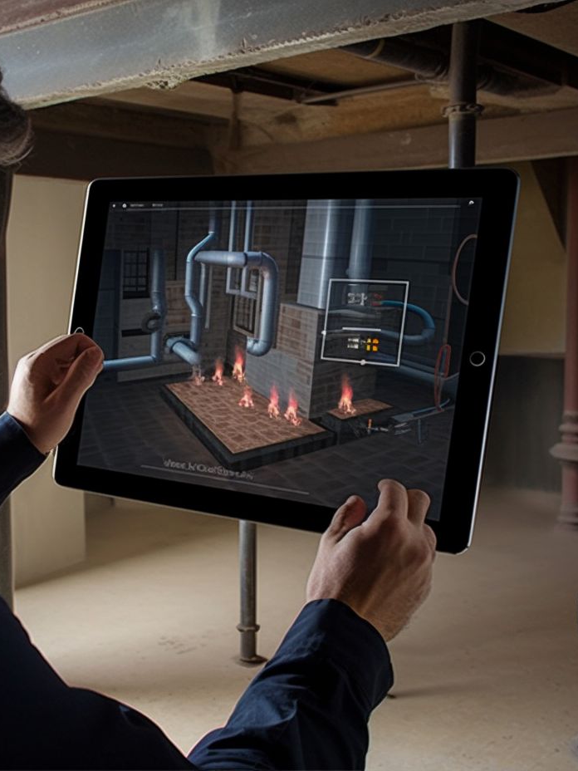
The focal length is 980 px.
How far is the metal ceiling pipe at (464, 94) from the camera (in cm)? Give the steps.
Opposite edges: (463, 22), (463, 168)
Physical span ~ 39.0 cm
Span in pixels = 168 - 22 = 146 px
Depth = focal length * physical span / span in pixels = 980 * 39.0 / 146 = 261.8 cm
